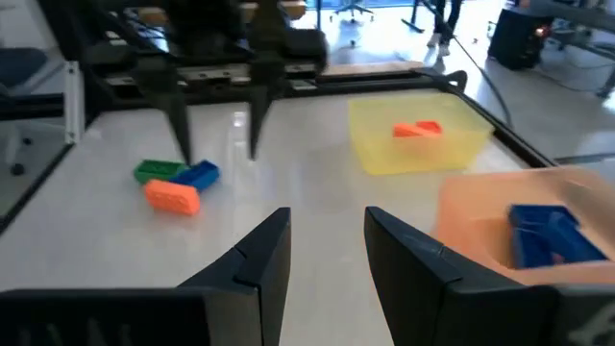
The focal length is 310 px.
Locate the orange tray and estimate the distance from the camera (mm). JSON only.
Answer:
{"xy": [500, 226], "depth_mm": 367}

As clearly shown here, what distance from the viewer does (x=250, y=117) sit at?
0.248m

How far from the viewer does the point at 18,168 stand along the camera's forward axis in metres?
0.483

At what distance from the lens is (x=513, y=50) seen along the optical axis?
9.543 ft

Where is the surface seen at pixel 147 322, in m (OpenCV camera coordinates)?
(-0.018, 0.017, 0.034)

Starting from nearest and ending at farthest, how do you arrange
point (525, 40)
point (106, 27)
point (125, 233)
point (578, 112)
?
point (125, 233), point (106, 27), point (578, 112), point (525, 40)

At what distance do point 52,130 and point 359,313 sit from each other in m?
0.628

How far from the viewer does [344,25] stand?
3.978m

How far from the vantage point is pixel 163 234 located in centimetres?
37.2

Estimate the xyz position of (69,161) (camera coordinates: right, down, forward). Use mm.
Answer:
(-376, -12, 493)

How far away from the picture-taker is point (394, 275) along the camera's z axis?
0.268 ft

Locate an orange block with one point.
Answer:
(418,128)

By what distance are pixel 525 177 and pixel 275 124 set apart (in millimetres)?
391

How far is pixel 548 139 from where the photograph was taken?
6.675ft

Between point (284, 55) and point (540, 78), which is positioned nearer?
point (284, 55)

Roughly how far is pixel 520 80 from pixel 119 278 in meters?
3.399

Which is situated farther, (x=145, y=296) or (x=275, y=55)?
(x=275, y=55)

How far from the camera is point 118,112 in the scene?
625 mm

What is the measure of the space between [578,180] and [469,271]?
40.8 centimetres
